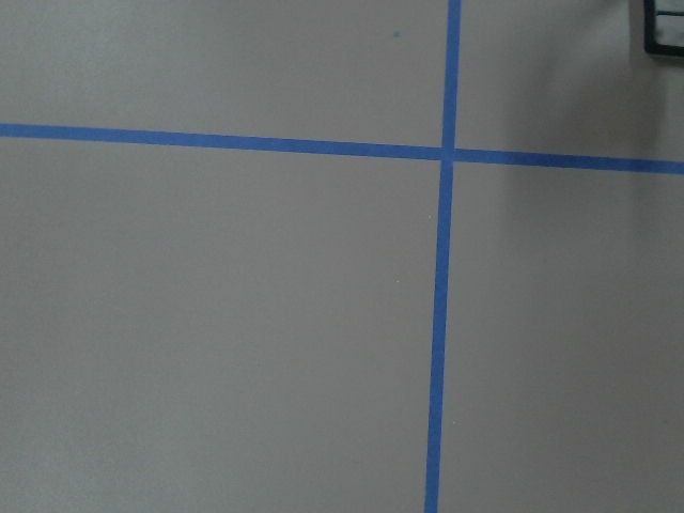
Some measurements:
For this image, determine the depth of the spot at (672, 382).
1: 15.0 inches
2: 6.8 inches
1: 15.0 inches
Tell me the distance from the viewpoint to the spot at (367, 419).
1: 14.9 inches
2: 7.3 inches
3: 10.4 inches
1: 14.9 inches
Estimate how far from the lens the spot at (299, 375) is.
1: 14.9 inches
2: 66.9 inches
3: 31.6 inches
1: 14.9 inches
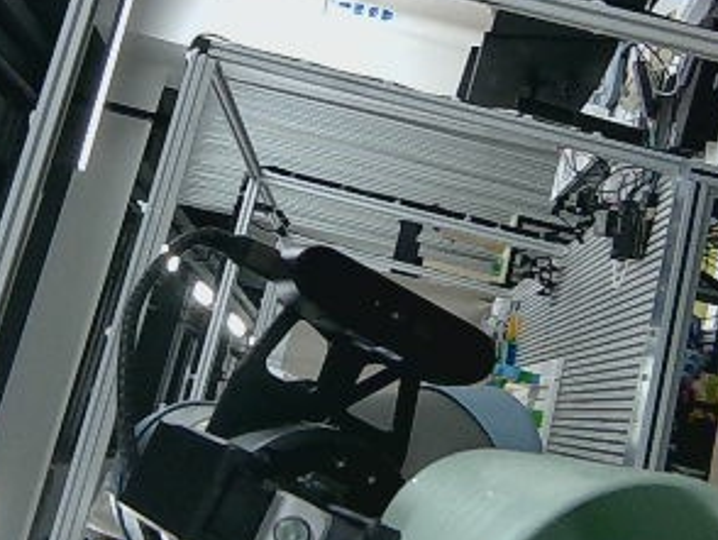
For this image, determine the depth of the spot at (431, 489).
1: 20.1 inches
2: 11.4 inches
2: 11.4 inches
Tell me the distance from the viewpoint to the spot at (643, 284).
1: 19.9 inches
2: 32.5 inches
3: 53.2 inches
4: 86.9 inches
4: 86.9 inches
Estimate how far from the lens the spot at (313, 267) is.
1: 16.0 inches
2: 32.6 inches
1: 16.0 inches
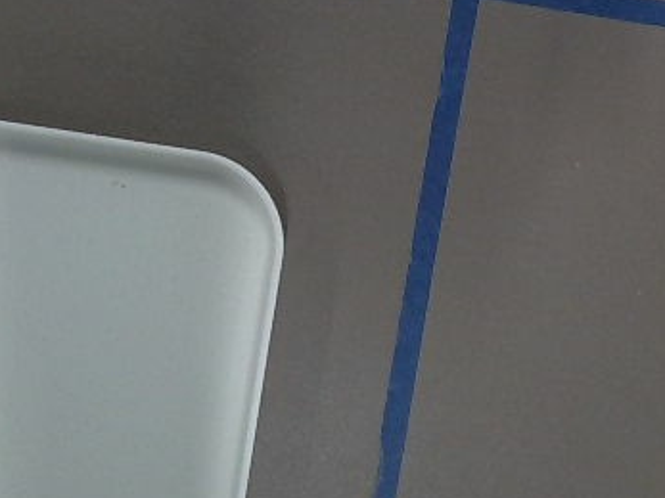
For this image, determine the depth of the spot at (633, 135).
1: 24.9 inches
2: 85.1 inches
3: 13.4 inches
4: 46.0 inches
3: 13.4 inches
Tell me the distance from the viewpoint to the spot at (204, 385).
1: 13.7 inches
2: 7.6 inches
1: 13.7 inches
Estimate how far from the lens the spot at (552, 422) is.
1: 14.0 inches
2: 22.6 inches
1: 14.0 inches
